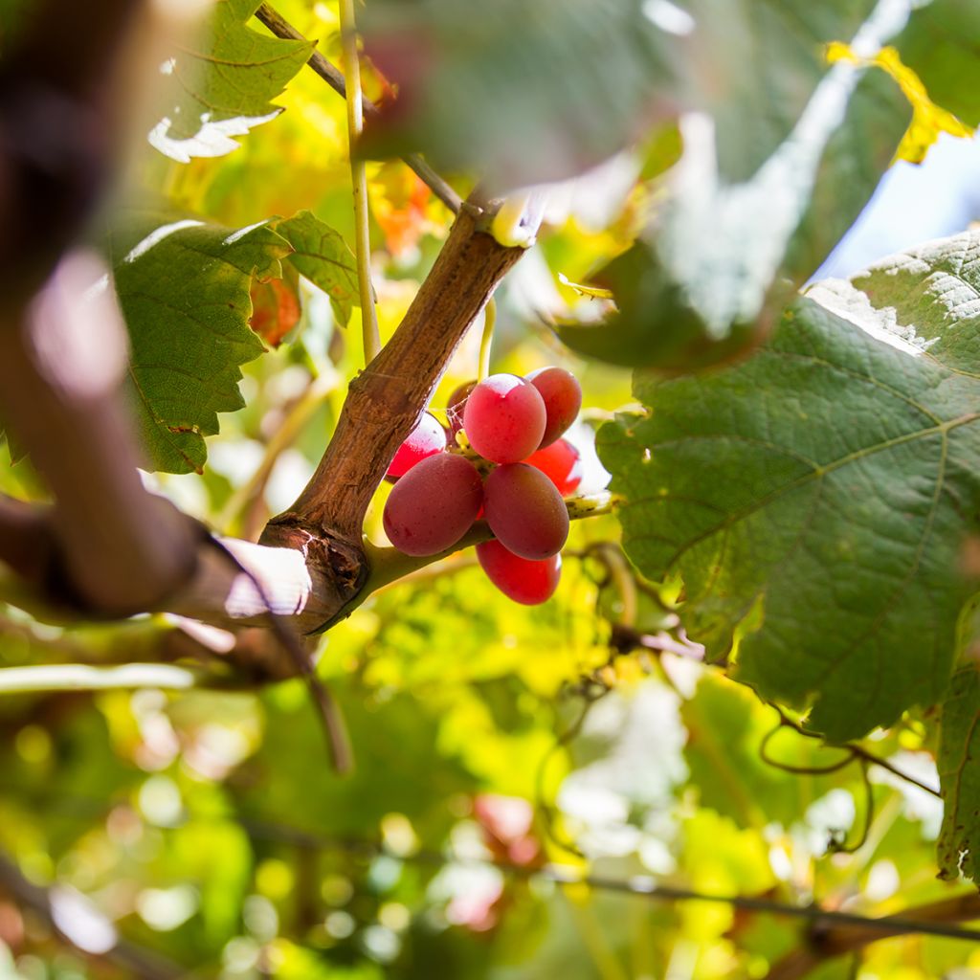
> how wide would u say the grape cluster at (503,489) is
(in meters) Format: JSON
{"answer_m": 0.041}
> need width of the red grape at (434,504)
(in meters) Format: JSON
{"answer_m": 0.023}
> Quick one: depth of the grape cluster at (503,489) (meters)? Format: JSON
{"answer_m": 0.304}
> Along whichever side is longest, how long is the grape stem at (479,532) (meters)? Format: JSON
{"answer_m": 0.066}
